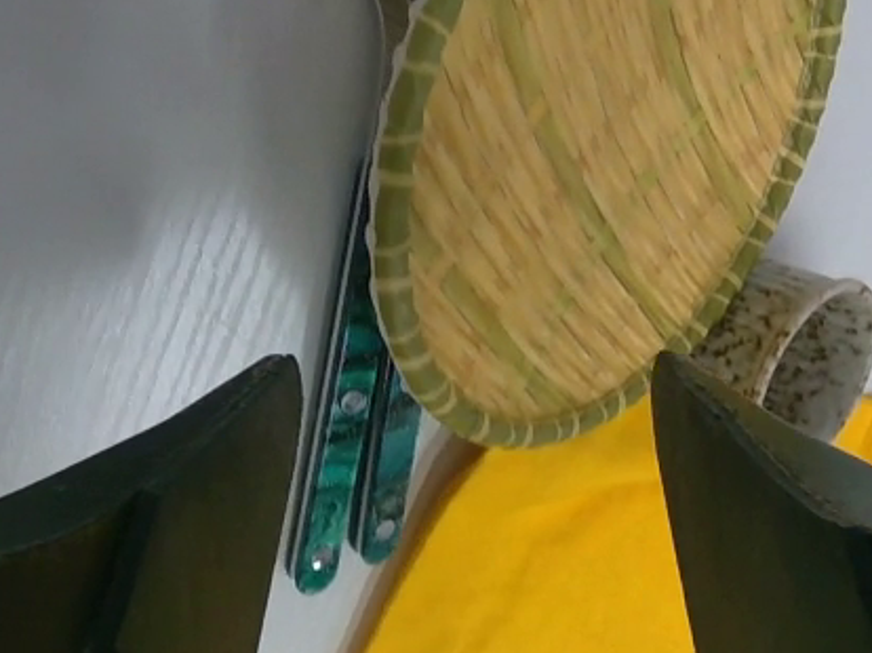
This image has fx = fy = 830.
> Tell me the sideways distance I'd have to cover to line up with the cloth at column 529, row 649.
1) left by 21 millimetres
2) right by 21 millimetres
2
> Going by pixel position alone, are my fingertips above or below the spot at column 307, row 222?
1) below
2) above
1
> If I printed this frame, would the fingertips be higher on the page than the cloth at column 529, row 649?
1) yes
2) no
1
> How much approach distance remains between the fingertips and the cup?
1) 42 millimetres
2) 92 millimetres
2
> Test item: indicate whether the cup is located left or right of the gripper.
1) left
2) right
2
